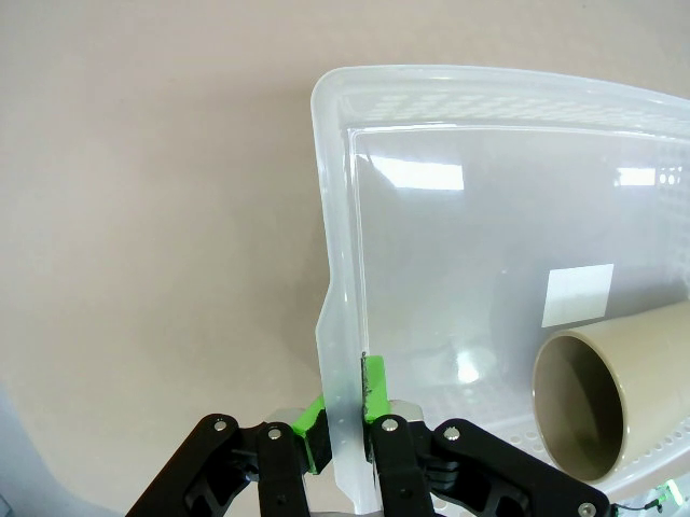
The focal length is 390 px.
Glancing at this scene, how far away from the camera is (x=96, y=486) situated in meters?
0.31

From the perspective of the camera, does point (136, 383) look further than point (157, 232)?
Yes

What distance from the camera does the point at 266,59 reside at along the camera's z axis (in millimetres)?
179

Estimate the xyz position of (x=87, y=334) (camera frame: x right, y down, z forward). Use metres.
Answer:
(-0.190, 0.052, 0.243)

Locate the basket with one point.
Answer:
(335, 206)

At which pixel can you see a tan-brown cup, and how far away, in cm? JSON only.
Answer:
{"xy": [587, 400], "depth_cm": 18.4}

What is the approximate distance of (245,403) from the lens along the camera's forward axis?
0.25 metres

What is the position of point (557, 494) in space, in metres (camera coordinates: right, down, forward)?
(0.047, 0.052, 0.067)

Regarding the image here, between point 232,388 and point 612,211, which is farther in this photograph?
point 232,388

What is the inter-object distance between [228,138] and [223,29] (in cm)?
6.0

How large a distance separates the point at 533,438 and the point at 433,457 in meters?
0.19

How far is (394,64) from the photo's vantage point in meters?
0.18

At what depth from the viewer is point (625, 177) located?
7.17 inches

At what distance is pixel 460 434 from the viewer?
0.09 m

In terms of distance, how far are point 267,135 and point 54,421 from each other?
340 millimetres

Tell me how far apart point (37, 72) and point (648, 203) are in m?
0.40

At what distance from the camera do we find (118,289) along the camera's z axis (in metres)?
0.23

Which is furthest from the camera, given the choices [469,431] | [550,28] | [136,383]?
[136,383]

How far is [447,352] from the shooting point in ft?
0.72
